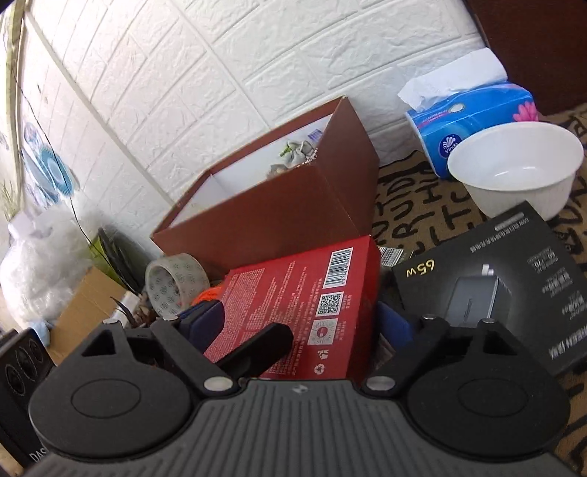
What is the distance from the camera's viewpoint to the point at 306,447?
3.8cm

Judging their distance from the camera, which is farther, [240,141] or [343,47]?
[240,141]

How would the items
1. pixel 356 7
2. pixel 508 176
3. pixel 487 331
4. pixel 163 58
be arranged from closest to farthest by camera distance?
1. pixel 487 331
2. pixel 508 176
3. pixel 356 7
4. pixel 163 58

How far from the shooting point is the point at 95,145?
529 millimetres

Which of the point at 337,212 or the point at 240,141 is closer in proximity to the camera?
the point at 337,212

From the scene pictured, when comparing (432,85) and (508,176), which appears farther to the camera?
(432,85)

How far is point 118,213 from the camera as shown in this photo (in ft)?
2.340

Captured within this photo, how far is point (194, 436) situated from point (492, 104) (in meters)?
0.295

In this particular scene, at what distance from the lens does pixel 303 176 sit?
0.209 m

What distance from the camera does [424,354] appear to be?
67mm

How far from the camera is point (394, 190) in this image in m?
0.293

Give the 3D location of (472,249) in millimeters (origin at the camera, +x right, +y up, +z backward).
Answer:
(98, -6, -129)

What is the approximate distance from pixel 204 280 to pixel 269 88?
0.888 feet

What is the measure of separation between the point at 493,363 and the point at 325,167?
185mm

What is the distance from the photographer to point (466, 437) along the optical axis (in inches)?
1.32

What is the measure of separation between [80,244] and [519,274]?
1007mm

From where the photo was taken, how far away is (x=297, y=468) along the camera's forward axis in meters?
0.034

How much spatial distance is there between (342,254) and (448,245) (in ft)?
0.204

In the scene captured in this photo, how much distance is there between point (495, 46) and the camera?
0.187m

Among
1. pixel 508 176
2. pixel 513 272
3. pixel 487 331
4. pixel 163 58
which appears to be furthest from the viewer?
pixel 163 58

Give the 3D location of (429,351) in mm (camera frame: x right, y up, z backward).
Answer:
(39, -32, -67)

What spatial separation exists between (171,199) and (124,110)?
231 mm

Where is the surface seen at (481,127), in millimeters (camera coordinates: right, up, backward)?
(171, 101, -194)
